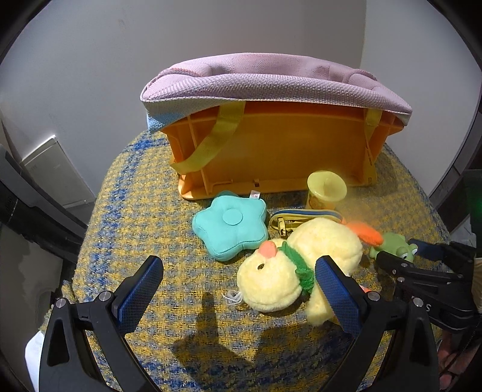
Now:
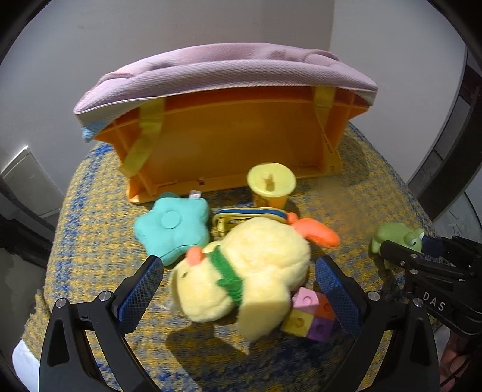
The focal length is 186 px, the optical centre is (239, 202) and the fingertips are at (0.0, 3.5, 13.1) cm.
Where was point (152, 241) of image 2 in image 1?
[214, 236]
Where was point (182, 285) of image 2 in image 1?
[258, 275]
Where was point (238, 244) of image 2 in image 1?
[309, 239]
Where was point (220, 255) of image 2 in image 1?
[292, 249]
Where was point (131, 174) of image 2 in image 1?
[190, 170]
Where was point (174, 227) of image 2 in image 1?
[237, 224]
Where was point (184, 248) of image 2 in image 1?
[246, 244]
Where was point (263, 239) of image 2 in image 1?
[329, 235]
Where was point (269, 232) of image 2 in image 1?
[333, 230]
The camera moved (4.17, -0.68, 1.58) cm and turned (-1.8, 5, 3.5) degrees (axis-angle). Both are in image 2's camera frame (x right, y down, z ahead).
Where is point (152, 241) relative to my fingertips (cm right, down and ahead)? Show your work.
Same point in image 1: (214, 236)
Lens distortion: too large to triangulate
Depth ≈ 15.5 cm
Right of the camera ≈ -8.0 cm
Down from the camera ≈ 3.5 cm
Offset = (right, down, depth) − fingertips = (-8.0, 3.5, 15.5) − (0.0, 3.5, 13.1) = (-8.0, 0.0, 2.4) cm
Would the fingertips close on that exact spot? no
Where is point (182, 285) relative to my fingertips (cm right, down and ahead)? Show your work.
Same point in image 1: (258, 275)
Lens distortion: too large to triangulate
Depth ≈ 11.1 cm
Right of the camera ≈ -3.8 cm
Down from the camera ≈ 5.5 cm
Offset = (right, down, depth) − fingertips = (-3.8, 5.5, 11.1) − (0.0, 3.5, 13.1) = (-3.8, 2.0, -2.0) cm
Would the fingertips close on that exact spot? maybe
